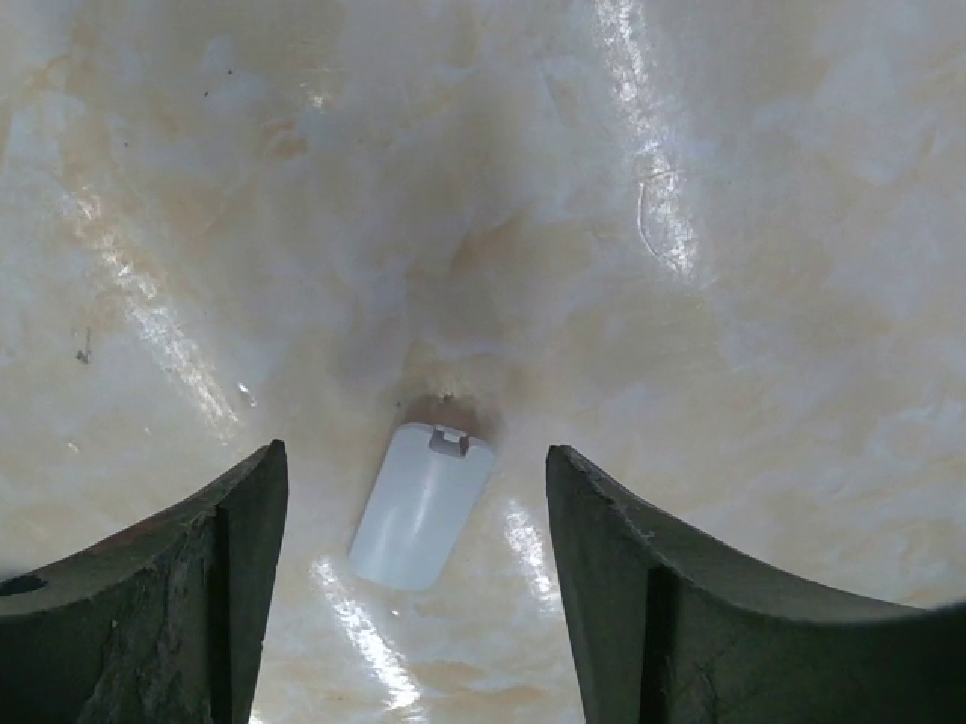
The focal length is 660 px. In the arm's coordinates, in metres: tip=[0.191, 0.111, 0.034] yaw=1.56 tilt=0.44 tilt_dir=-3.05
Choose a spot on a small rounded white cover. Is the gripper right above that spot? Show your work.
Small rounded white cover: at (421, 506)
Going straight down, the gripper lands at: (421, 408)
Gap right in the image ≈ 0.000 m
Gap up in the image ≈ -0.028 m
Image right, in the arm's axes = (cos(yaw), sin(yaw)) = (cos(1.56), sin(1.56)) = (0.011, 1.000)
Image up, in the arm's axes = (-sin(yaw), cos(yaw)) = (-1.000, 0.011)
Move = gap right × image right + gap up × image up = 0.000 × (0.011, 1.000) + (-0.028) × (-1.000, 0.011) = (0.028, 0.000) m
Target = tip + move = (0.191, 0.111) + (0.028, 0.000) = (0.219, 0.111) m
Distance to move = √(0.028² + 0.000²) = 0.028 m
Lined up (within 0.02 m)? 0.028 ≥ 0.02, so no
